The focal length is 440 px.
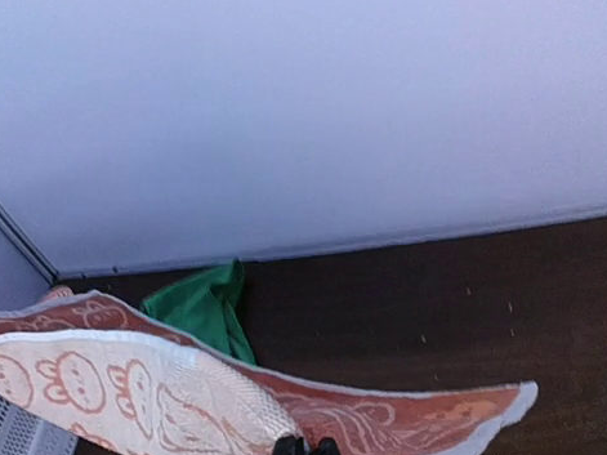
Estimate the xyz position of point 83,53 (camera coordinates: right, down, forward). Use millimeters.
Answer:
(-305, -240, 520)

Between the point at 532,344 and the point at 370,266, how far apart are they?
24.9 centimetres

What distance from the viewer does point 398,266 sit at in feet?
1.927

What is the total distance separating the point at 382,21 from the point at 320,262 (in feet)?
1.152

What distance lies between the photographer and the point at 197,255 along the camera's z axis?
75.7 cm

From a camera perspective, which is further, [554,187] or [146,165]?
[146,165]

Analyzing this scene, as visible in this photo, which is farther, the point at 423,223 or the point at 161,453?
the point at 423,223

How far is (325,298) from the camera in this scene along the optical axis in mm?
591

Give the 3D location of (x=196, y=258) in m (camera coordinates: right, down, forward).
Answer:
(-0.188, 0.055, 0.754)

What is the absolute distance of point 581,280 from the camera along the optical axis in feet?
1.521

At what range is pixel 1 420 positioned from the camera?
1.881 feet

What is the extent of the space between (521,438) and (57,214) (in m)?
0.839

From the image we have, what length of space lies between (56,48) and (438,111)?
529 millimetres

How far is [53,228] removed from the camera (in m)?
0.800

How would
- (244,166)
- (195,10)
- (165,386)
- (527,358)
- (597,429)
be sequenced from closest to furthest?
1. (165,386)
2. (597,429)
3. (527,358)
4. (195,10)
5. (244,166)

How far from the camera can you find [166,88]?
1.776 feet

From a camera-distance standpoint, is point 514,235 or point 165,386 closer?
point 165,386

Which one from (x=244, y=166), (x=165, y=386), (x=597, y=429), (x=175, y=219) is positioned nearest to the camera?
(x=165, y=386)

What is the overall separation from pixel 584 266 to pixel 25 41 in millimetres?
834

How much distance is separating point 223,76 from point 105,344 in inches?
17.81

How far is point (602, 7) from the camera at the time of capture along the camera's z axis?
363 millimetres

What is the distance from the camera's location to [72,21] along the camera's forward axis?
19.16 inches

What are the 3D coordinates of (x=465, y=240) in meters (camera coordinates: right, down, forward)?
(0.225, 0.018, 0.578)
